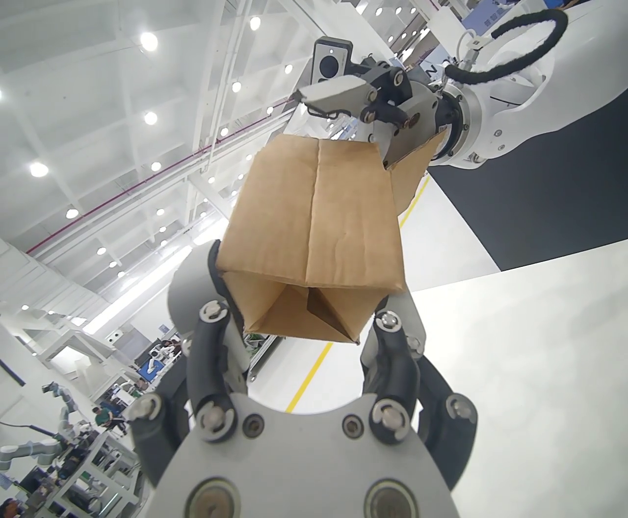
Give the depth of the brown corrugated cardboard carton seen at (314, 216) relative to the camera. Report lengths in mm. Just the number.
121
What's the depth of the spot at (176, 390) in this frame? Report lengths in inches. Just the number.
3.0
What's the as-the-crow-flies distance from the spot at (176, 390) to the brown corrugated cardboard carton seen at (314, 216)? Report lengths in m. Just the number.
0.093
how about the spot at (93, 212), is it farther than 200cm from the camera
yes
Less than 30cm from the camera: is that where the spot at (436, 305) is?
no
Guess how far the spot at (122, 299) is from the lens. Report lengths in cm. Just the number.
621.8
